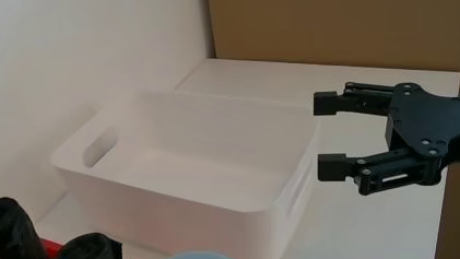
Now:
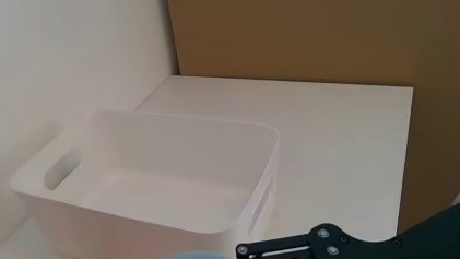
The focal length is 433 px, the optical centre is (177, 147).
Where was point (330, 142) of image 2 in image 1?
[371, 126]
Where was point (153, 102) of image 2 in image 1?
[189, 83]
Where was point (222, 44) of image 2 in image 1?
[260, 25]
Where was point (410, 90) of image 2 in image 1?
[457, 74]
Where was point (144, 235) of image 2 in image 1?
[183, 212]
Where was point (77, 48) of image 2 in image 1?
[115, 28]
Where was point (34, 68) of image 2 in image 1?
[74, 47]
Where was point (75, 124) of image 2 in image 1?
[114, 102]
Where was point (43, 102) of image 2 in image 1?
[82, 80]
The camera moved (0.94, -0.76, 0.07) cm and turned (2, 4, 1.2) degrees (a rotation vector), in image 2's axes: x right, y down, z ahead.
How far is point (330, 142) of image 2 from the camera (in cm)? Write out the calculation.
Match in image 1: (371, 126)
Lens distortion: small
Without the rotation = (371, 126) rotated by (-2, -4, -1.2) degrees = (335, 138)
Disparity in x = 335 - 330 = 5 px, too small to triangulate
Estimated depth ≈ 67.4 cm
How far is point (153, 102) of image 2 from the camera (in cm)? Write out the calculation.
Match in image 1: (189, 83)
Lens distortion: small
Without the rotation = (189, 83) rotated by (-2, -4, -1.2) degrees = (158, 98)
Disparity in x = 158 - 153 = 5 px, too small to triangulate
Estimated depth ≈ 88.8 cm
